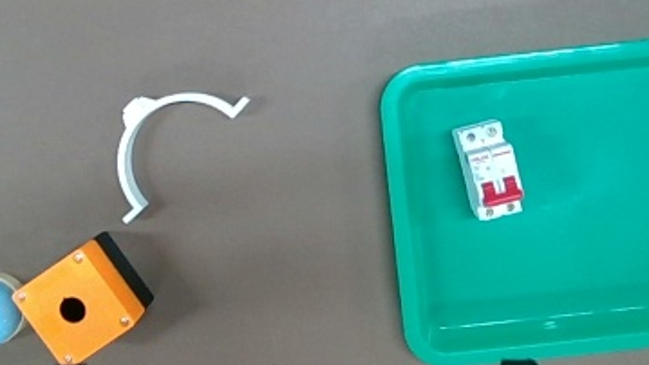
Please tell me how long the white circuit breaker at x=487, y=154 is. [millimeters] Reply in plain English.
At full length, the white circuit breaker at x=487, y=154 measures close to 77 millimeters.
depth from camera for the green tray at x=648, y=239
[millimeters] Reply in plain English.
The range from the camera to the green tray at x=648, y=239 is 614 millimeters.
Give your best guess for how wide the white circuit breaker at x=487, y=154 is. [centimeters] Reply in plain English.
In reality, the white circuit breaker at x=487, y=154 is 4.4 centimeters wide.
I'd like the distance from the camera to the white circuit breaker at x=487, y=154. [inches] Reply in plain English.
The white circuit breaker at x=487, y=154 is at a depth of 21.7 inches.
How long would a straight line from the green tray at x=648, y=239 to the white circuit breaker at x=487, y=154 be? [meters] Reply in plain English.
The distance separating the green tray at x=648, y=239 and the white circuit breaker at x=487, y=154 is roughly 0.186 meters.
